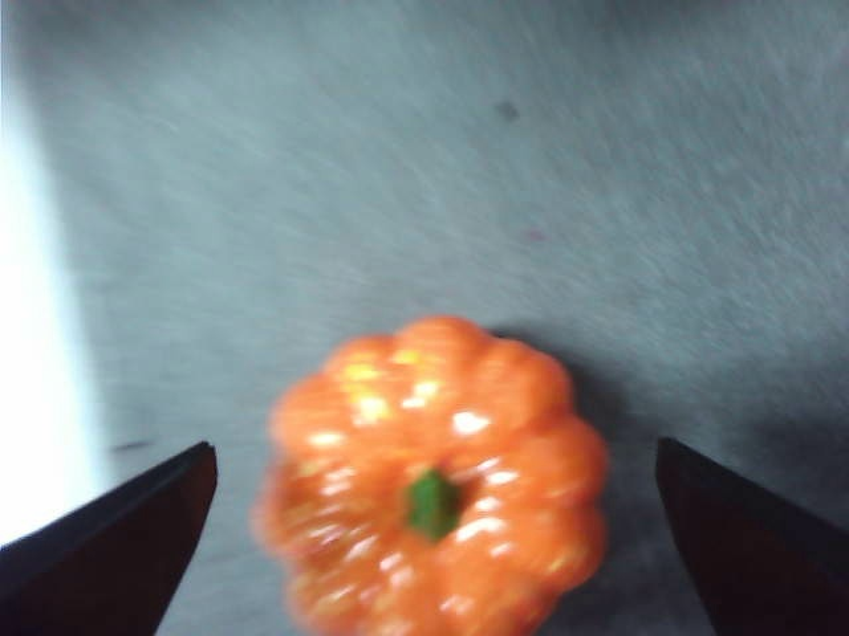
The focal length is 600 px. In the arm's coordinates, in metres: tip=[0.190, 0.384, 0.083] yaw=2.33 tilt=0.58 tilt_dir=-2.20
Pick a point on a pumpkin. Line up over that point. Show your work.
Pumpkin: pixel (431, 477)
Going straight down, the gripper lands at: (443, 458)
Gap right in the image ≈ -0.003 m
Gap up in the image ≈ -0.004 m
Image right, in the arm's axes = (cos(yaw), sin(yaw)) = (cos(2.33), sin(2.33)) = (-0.688, 0.725)
Image up, in the arm's axes = (-sin(yaw), cos(yaw)) = (-0.725, -0.688)
Move = gap right * image right + gap up * image up = -0.003 * (-0.688, 0.725) + (-0.004) * (-0.725, -0.688) = (0.005, 0.001) m
Goal = tip + move = (0.190, 0.384) + (0.005, 0.001) = (0.195, 0.385) m
Distance to move = sqrt(0.005^2 + 0.001^2) = 0.005 m
Lined up to begin with (within 0.02 m)? 0.005 < 0.02, so yes
